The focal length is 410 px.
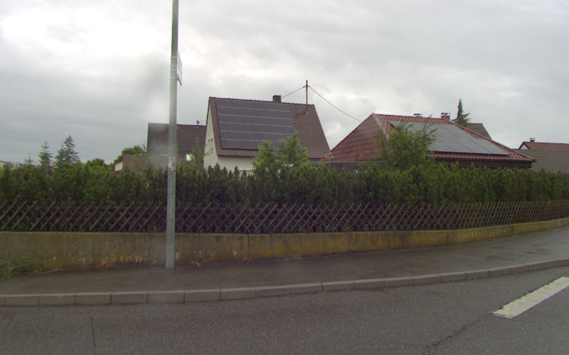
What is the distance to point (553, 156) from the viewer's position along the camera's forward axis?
37239mm

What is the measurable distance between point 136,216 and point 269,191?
2.74 metres

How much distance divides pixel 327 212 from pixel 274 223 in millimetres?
1324

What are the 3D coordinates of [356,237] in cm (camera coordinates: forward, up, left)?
(862, -120, -148)

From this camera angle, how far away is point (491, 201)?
36.5 ft

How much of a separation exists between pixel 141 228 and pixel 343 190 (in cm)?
422

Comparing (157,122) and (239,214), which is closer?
(239,214)

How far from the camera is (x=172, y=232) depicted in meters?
7.14

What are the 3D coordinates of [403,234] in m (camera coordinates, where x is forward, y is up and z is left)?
(9.05, -1.18, -2.54)

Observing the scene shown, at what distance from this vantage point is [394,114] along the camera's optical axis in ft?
75.4

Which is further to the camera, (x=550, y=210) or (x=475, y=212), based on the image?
(x=550, y=210)

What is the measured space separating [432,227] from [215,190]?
5230 mm

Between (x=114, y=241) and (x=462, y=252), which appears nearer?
(x=114, y=241)

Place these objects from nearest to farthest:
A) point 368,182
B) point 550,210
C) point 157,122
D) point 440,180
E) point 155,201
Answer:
point 155,201 < point 368,182 < point 440,180 < point 550,210 < point 157,122

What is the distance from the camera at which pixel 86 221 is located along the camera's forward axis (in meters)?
7.61

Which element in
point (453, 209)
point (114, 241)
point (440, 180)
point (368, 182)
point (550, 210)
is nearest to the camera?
point (114, 241)

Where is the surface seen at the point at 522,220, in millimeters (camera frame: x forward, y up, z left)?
(11840, -1151, -6549)

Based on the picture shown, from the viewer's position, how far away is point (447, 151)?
19.1 m

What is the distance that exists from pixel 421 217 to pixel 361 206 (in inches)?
59.5

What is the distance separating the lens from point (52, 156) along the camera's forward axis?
3816cm

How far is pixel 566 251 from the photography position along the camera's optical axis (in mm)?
8840

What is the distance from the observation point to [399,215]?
31.2 feet

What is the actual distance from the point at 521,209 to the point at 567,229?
1.86 metres
